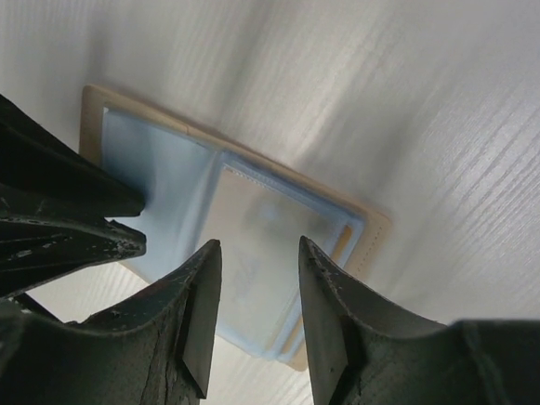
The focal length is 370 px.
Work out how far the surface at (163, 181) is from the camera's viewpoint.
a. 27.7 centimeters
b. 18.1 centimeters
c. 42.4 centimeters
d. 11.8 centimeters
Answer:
b
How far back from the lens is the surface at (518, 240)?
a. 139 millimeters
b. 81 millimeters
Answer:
a
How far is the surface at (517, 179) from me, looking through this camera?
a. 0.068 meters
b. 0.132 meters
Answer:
b
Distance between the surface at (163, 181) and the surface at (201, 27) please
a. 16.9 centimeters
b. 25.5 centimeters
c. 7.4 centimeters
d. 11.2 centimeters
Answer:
c
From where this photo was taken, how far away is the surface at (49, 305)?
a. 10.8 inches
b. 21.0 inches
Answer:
a
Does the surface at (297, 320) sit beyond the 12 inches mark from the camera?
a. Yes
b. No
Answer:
b
